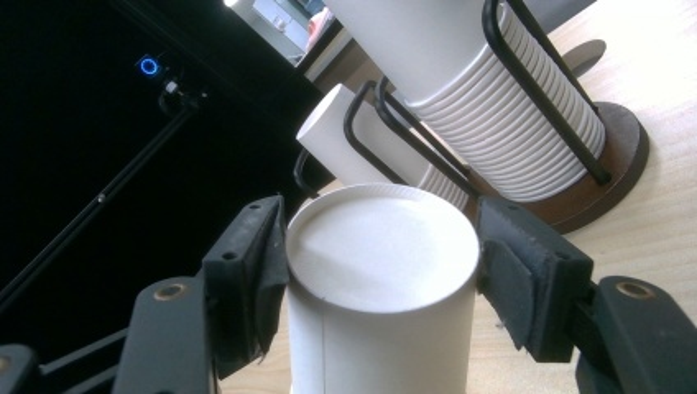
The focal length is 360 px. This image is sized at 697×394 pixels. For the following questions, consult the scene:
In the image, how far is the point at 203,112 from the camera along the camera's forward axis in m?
1.46

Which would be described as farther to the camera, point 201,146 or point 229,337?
point 201,146

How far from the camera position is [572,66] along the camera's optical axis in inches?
12.07

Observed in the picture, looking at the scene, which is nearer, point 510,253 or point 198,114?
point 510,253

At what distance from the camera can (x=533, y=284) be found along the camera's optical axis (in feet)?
0.24

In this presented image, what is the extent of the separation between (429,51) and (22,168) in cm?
149.2

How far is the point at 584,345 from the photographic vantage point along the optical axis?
0.07m

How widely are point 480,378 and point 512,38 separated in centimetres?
18.3

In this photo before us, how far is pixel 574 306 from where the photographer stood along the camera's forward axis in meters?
0.07

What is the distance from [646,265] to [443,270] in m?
0.15

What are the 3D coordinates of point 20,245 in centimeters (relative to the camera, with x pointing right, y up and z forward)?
(-107.8, -16.0, 117.1)

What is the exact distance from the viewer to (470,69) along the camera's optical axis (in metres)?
0.18

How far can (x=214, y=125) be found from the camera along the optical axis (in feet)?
4.90

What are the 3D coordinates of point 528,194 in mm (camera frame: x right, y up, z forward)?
(114, 2, 224)

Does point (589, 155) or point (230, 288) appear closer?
point (230, 288)

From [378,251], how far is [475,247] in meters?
0.02

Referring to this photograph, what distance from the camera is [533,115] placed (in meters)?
0.19

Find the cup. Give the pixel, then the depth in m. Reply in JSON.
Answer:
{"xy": [378, 345], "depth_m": 0.077}
